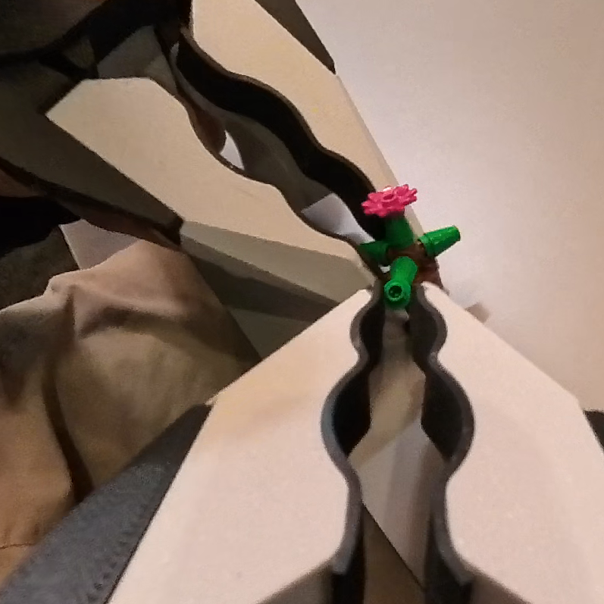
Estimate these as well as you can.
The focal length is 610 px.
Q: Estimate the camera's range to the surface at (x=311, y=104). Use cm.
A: 18
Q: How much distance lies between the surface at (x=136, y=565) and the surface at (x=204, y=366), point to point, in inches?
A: 11
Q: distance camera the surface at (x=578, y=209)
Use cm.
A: 18
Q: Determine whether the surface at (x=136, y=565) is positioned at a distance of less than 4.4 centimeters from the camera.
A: No.
